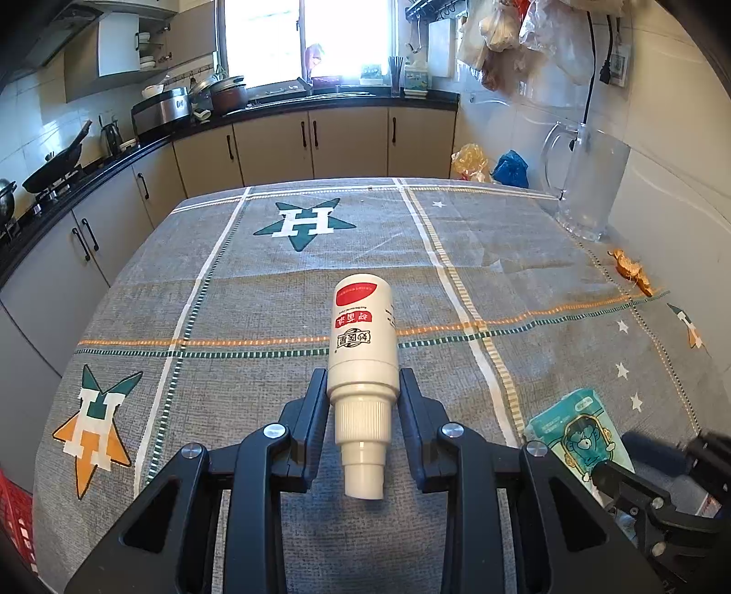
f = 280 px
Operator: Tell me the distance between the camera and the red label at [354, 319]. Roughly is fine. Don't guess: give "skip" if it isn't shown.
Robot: 12 centimeters
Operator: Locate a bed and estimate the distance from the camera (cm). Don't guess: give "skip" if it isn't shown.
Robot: skip
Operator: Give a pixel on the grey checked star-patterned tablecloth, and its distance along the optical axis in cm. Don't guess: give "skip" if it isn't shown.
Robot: [256, 293], 21 centimeters
